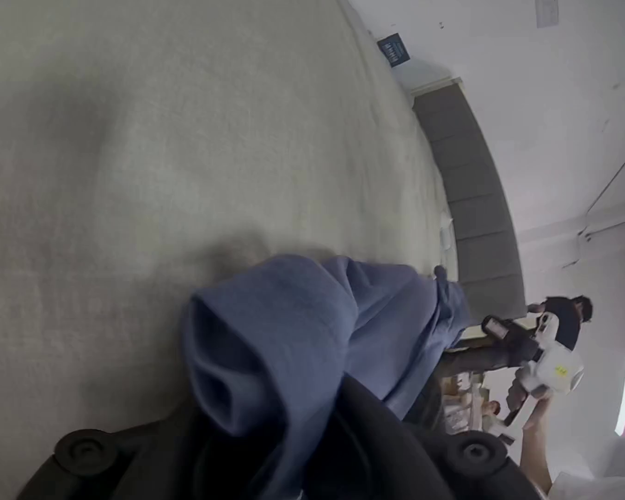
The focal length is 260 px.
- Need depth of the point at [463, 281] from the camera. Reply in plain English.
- The point at [463, 281] is at a depth of 0.894 metres.
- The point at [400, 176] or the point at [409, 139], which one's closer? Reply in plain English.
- In this photo, of the point at [409, 139] and the point at [400, 176], the one closer to the camera is the point at [400, 176].
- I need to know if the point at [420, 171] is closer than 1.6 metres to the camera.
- Yes.
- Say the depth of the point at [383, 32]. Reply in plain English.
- From the viewpoint of this photo, the point at [383, 32] is 0.874 metres away.
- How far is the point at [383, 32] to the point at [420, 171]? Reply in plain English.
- The point at [383, 32] and the point at [420, 171] are 0.784 metres apart.
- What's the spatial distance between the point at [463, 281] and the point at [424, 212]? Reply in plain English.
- The estimated distance from the point at [424, 212] to the point at [463, 281] is 0.507 metres.
